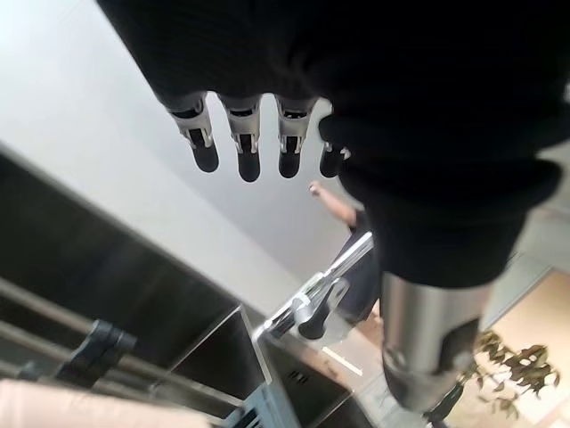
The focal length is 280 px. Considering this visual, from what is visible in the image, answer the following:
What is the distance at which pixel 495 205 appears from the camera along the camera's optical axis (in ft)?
0.176

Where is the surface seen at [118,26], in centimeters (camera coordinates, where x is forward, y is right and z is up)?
(6.7, -4.1, 4.9)

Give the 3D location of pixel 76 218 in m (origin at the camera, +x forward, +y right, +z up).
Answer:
(0.313, -0.239, 0.014)

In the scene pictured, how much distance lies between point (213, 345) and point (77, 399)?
30.8 centimetres

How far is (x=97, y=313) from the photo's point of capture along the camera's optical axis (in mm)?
354

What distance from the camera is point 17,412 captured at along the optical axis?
120 millimetres

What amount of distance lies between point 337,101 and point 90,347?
26.4 cm

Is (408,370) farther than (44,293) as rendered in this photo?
No

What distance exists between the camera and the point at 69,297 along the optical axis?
0.333 meters

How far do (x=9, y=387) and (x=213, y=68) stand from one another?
17.0 centimetres

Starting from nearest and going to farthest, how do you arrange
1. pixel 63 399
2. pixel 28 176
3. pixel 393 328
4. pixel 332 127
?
pixel 332 127, pixel 393 328, pixel 63 399, pixel 28 176

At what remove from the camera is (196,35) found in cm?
6.2

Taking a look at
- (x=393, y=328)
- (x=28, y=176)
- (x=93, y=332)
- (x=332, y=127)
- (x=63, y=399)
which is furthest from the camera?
(x=28, y=176)

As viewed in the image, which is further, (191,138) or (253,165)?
(253,165)

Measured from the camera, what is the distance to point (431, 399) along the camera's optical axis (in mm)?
102

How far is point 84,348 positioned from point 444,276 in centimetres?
26.8

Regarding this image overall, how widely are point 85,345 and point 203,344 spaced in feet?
0.757

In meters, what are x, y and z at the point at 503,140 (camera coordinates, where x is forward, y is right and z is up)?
(0.048, 0.038, 0.016)

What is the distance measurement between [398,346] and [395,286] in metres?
0.026

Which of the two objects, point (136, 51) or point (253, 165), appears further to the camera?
point (253, 165)

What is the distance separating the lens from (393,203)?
6.1cm

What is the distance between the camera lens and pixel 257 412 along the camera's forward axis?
0.296 metres

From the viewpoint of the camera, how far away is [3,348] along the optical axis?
0.308m
